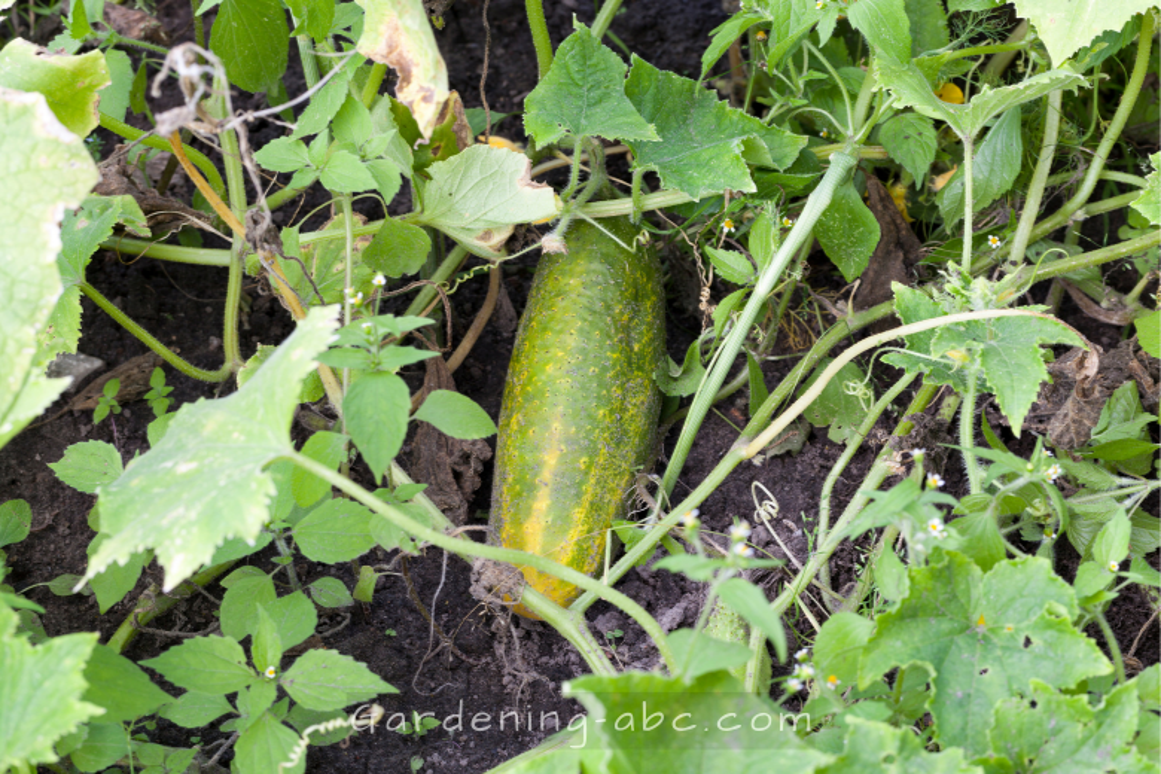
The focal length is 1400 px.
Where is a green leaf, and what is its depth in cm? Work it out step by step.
Location: (212, 468)
Opposite edges: (93, 575), (334, 310)
Apparent span = sqrt((334 - 93)^2 + (575 - 310)^2) = 358 px
Physical span: about 13.3 cm
Depth = focal length * physical span / apparent span = 1400 * 13.3 / 358 = 52.0 cm
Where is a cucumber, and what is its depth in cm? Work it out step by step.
Location: (579, 404)
Opposite edges: (535, 615), (615, 219)
Apparent span = sqrt((615 - 535)^2 + (615 - 219)^2) = 404 px
Physical span: about 21.4 cm
Depth = focal length * physical span / apparent span = 1400 * 21.4 / 404 = 74.2 cm
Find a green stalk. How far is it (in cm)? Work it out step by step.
Location: (491, 552)
Opposite edges: (283, 457), (673, 654)
Apparent span = sqrt((673 - 283)^2 + (654 - 457)^2) = 437 px
Physical span: about 16.8 cm
Depth = focal length * physical span / apparent span = 1400 * 16.8 / 437 = 53.8 cm
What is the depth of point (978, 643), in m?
0.541
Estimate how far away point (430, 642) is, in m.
0.692
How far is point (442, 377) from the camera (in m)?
0.787
